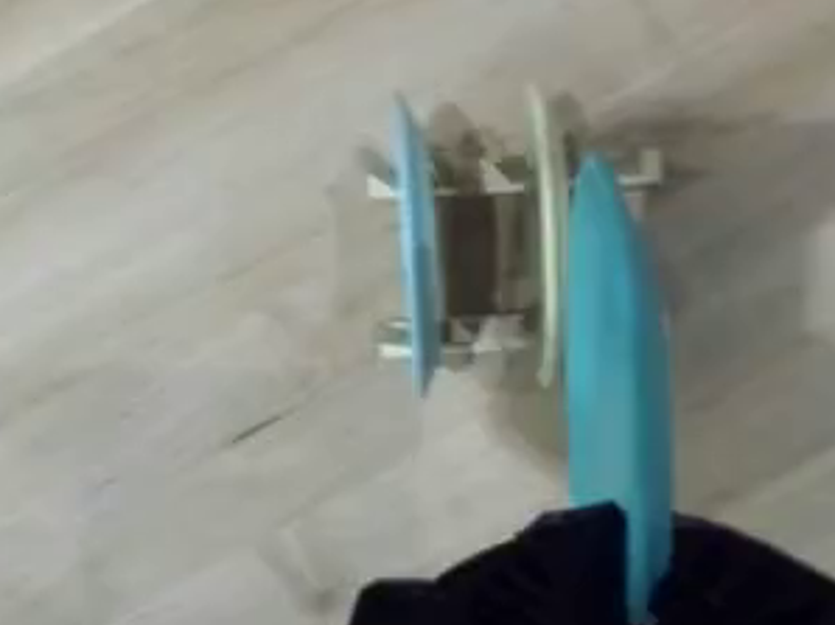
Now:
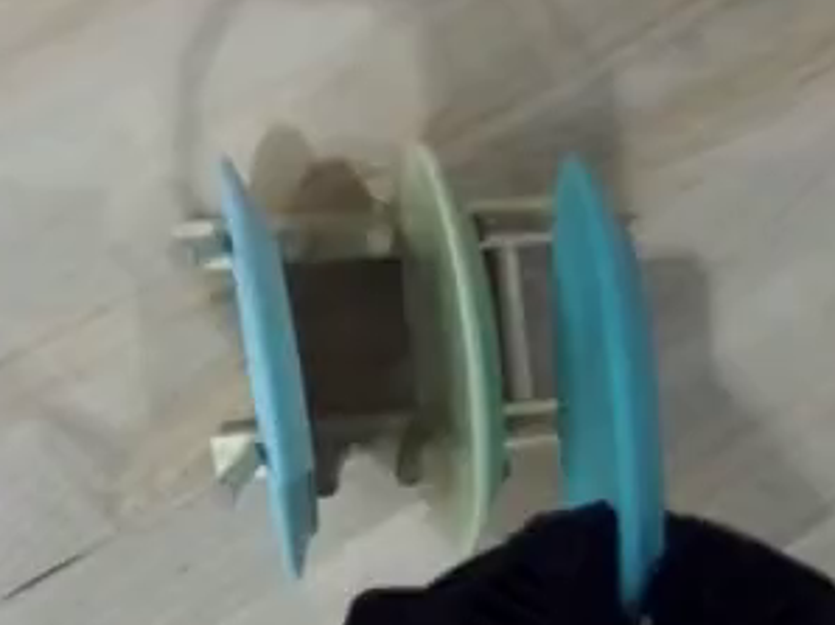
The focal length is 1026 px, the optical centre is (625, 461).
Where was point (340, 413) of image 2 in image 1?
[471, 316]
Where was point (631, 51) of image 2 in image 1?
[708, 44]
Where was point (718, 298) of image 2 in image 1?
[776, 237]
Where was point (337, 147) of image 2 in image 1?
[487, 118]
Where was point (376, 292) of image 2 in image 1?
[510, 220]
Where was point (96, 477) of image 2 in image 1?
[298, 357]
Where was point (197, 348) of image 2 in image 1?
[376, 263]
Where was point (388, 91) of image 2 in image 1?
[524, 74]
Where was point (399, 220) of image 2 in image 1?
[524, 162]
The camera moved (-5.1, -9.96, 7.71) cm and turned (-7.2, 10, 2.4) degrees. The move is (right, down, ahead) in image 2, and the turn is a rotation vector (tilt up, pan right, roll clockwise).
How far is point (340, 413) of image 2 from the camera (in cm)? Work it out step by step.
In image 1: (471, 316)
Lens distortion: small
With the camera's turn undone = (471, 316) rotated by (7.2, -10, -2.4) degrees = (265, 183)
Parallax in y = 183 - 413 = -230 px
Pixels from centre = 183 - 461 = -278 px
Depth = (focal length * move down - pixels from centre * move ahead) / parallax = (1026 * (-9.96) - (-278) * 7.71) / (-230) = (-10218.96 - (-2143.38)) / (-230) = -8075.58 / (-230) = 35.1 cm
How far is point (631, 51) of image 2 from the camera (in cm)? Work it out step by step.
In image 1: (708, 44)
Lens distortion: small
With the camera's turn undone = (708, 44) rotated by (7.2, -10, -2.4) degrees = (506, -116)
Parallax in y = -116 - 51 = -167 px
Pixels from centre = -116 - 461 = -577 px
Depth = (focal length * move down - pixels from centre * move ahead) / parallax = (1026 * (-9.96) - (-577) * 7.71) / (-167) = (-10218.96 - (-4448.67)) / (-167) = -5770.29 / (-167) = 34.6 cm
